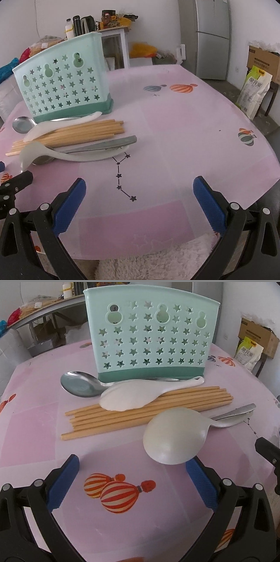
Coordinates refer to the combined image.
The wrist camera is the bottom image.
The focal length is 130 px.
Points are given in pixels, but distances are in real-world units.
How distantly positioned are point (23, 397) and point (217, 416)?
1.068 ft

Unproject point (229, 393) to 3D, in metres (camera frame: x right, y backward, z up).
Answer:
(0.159, -0.192, 0.049)

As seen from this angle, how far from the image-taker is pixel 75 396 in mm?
173

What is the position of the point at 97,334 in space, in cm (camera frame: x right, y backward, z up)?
(-4.9, -12.8, 10.5)

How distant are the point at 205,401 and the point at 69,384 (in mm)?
177

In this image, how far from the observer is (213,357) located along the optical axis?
0.29m

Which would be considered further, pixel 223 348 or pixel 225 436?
pixel 223 348

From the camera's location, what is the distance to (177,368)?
7.39 inches

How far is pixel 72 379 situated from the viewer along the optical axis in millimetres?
139

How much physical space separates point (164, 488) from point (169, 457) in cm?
2.7

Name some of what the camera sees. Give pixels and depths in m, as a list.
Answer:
- large white ladle (175,437): 0.104 m
- white rice paddle (127,396): 0.146 m
- round table (30,433): 0.129 m
- mint-green utensil holder (153,336): 0.142 m
- metal spoon (80,385): 0.145 m

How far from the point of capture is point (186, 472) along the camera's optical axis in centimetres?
11.0

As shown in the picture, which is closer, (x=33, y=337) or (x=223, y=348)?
(x=33, y=337)

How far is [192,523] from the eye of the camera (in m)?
0.08

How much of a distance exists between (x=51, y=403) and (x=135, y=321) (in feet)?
0.53

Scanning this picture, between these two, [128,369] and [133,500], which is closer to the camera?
[133,500]

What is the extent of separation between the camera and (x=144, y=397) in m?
0.15

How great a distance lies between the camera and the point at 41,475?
9.9 cm
